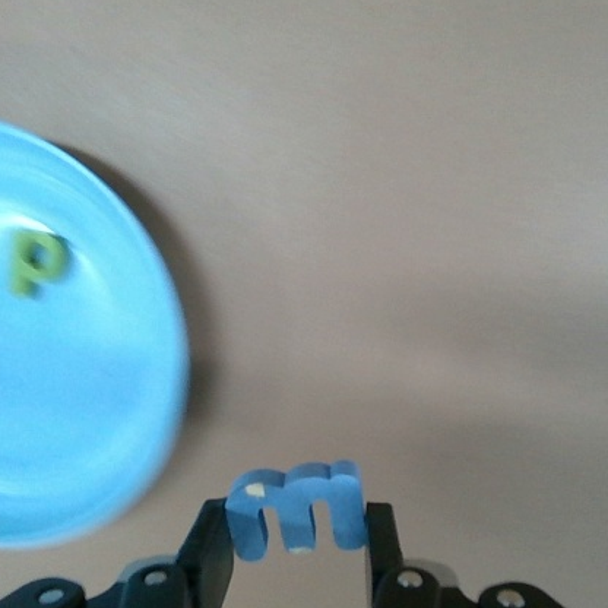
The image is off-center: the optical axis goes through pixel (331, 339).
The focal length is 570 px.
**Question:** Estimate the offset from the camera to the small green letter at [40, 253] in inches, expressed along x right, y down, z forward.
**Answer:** [-5.4, -1.6, 10.4]

